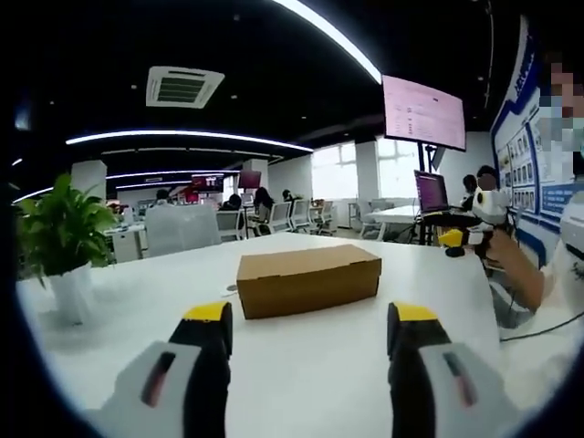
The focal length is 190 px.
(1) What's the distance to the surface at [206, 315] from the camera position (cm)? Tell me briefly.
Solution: 8.6cm.
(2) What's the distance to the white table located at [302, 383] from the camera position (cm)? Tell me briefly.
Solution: 18.4cm.
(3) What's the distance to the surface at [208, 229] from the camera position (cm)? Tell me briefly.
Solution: 106.2cm.
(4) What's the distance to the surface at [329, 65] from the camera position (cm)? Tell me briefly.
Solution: 198.3cm.
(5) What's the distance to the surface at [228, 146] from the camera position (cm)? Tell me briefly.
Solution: 475.5cm.
